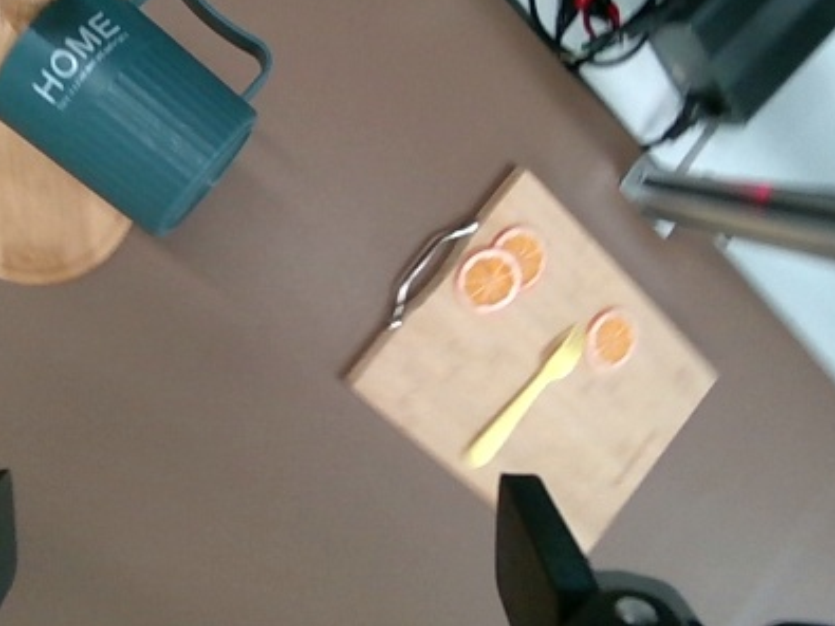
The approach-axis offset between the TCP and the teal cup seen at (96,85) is 190mm.
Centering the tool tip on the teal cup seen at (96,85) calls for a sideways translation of 79mm to the left.
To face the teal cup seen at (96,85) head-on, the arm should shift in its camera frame up.
